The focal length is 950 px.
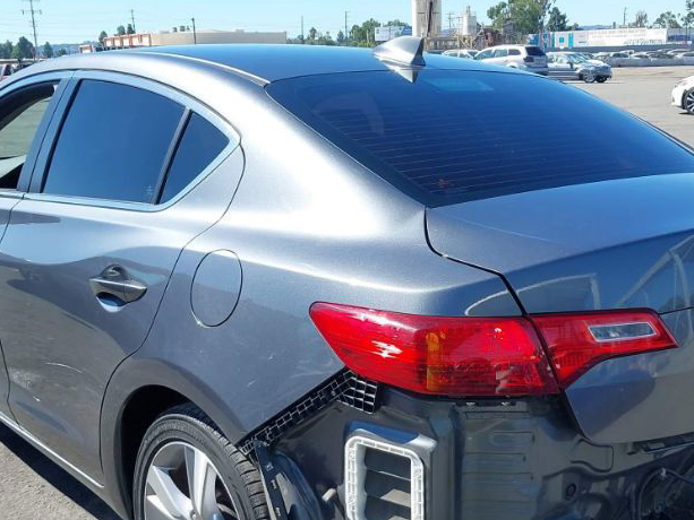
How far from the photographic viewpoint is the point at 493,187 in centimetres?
266

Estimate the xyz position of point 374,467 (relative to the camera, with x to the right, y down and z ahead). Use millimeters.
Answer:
(63, 485, 2187)

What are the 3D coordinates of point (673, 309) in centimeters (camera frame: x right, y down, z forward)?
(78, 12, 226)

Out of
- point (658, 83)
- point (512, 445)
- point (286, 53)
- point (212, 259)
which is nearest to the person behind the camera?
point (512, 445)

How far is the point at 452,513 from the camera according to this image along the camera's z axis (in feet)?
6.89

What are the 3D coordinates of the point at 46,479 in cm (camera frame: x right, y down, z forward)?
(-133, 97, 419)

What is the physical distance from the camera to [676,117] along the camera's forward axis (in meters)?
24.7

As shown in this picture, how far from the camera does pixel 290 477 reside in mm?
2360

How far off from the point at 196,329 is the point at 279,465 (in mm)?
469

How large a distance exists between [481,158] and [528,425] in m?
1.01

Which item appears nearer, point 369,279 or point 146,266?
point 369,279

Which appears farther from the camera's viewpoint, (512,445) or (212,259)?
(212,259)

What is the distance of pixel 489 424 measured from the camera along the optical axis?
2093 mm

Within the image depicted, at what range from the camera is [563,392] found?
211 centimetres

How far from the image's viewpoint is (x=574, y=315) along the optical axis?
214 centimetres

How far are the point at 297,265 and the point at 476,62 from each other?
1.82 meters

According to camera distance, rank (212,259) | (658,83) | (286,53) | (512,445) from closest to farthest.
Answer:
(512,445)
(212,259)
(286,53)
(658,83)

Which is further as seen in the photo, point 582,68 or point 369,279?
point 582,68

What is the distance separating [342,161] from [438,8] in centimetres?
6270

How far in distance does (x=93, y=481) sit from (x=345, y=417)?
1448 mm

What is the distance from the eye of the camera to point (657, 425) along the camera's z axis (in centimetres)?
223

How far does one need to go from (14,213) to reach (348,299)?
1875 millimetres

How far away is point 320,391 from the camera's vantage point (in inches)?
89.7
